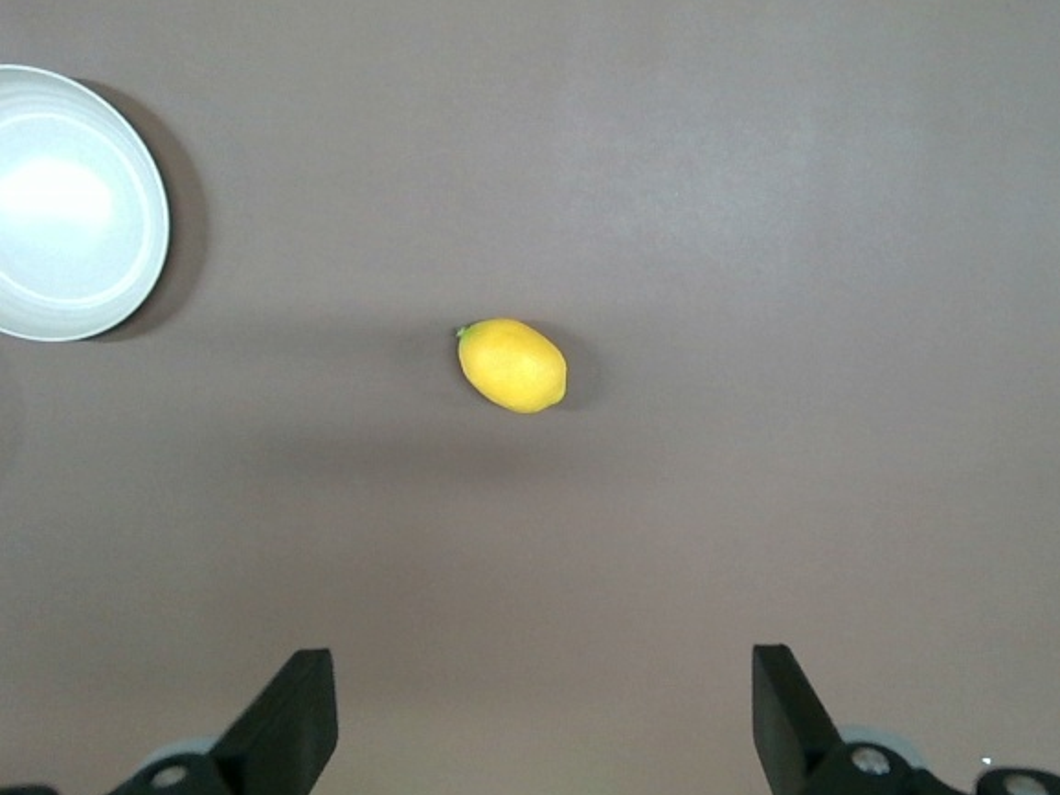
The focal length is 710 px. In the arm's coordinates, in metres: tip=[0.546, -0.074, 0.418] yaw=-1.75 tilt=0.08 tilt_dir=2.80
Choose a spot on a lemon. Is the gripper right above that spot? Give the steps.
Lemon: at (511, 362)
Going straight down, the gripper lands at: (580, 370)
Offset right in the picture ≈ -0.050 m
Offset up in the picture ≈ 0.015 m
Picture right, in the arm's axes = (cos(yaw), sin(yaw)) = (cos(-1.75), sin(-1.75)) = (-0.178, -0.984)
Picture up, in the arm's axes = (-sin(yaw), cos(yaw)) = (0.984, -0.178)
Move = offset right × picture right + offset up × picture up = -0.050 × (-0.178, -0.984) + 0.015 × (0.984, -0.178) = (0.024, 0.047) m
New position = tip + move = (0.546, -0.074) + (0.024, 0.047) = (0.570, -0.027) m
Length of the move = √(0.024² + 0.047²) = 0.053 m
Lined up (within 0.02 m)? 0.053 ≥ 0.02, so no
